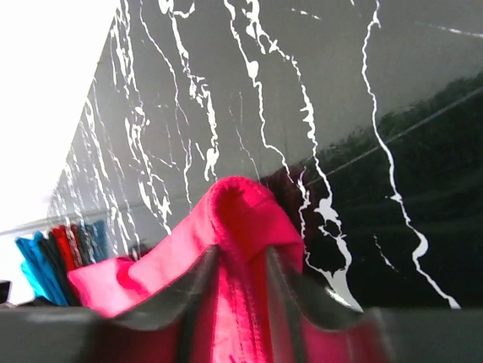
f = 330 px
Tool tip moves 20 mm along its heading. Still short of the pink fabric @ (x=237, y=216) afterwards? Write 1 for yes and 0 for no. 0
